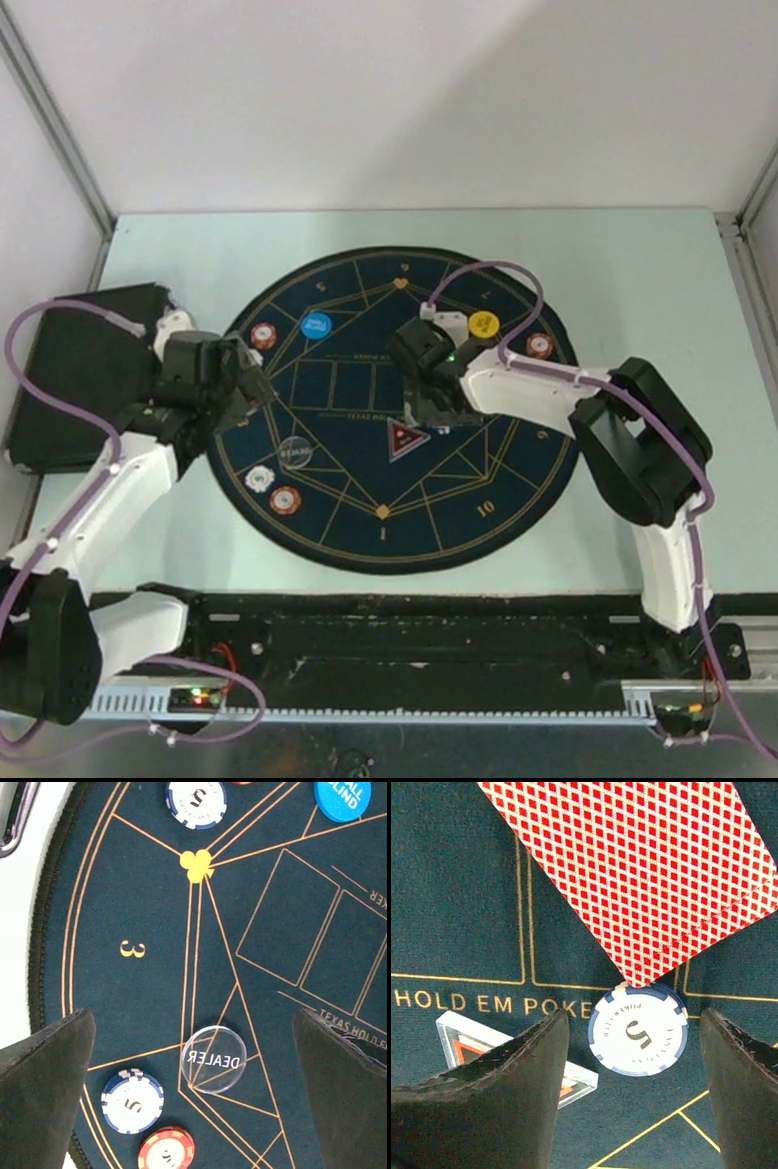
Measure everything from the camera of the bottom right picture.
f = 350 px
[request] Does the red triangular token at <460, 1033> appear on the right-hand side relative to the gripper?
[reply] no
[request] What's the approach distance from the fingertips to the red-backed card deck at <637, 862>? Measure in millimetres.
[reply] 19 mm
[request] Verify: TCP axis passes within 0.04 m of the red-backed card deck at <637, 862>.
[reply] no
